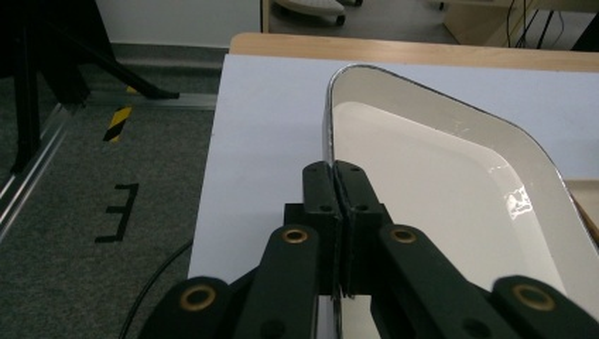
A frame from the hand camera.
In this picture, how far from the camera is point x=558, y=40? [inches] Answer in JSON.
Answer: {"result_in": 59.4}
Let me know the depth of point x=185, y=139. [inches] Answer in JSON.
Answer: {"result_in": 42.7}
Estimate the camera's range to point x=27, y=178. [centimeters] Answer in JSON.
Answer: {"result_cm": 90.9}
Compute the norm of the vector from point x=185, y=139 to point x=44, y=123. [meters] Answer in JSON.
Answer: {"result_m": 0.482}
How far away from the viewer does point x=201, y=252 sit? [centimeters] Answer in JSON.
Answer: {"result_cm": 18.1}
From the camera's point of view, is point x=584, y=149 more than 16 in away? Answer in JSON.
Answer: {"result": false}
